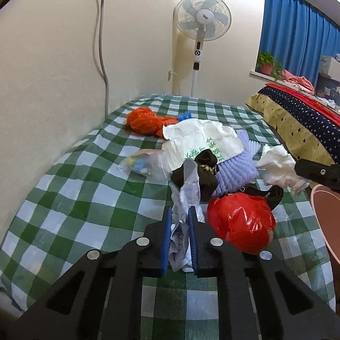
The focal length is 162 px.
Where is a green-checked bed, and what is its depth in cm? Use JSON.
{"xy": [81, 199], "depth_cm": 17.4}
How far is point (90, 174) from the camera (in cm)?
20.3
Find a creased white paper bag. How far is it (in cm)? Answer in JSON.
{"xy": [196, 141], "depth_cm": 24.4}
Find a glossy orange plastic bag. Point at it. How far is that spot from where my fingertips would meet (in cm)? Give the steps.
Where the fingertips would meet: at (180, 212), depth ≈ 13.1 cm
Glossy orange plastic bag: at (144, 121), depth ≈ 30.2 cm
Forward = object depth − fingertip depth = 30.2 − 13.1 = 17.1 cm
Right of the fingertips ≈ -7.1 cm
Down from the fingertips ≈ -13.2 cm
Distance = √(forward² + right² + down²) = √(17.1² + (-7.1)² + (-13.2)²) = 22.7 cm
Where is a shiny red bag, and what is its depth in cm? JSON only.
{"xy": [240, 222], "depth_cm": 14.9}
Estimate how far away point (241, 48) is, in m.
1.11
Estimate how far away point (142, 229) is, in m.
0.16
